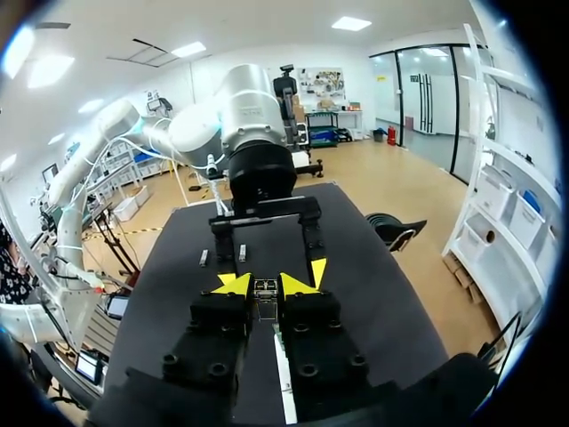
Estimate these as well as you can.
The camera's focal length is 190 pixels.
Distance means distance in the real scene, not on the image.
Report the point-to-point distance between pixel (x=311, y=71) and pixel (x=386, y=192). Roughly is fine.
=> Approx. 3.0 m
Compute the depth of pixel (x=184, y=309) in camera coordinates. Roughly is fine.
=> Approx. 0.3 m
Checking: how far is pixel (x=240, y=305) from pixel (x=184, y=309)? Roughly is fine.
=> Approx. 0.4 m
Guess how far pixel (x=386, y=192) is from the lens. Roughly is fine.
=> Approx. 1.9 m
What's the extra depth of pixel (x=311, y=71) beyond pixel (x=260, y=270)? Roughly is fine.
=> Approx. 2.7 m
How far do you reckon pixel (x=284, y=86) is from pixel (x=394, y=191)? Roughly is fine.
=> Approx. 1.8 m
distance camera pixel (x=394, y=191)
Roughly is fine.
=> Approx. 1.9 m
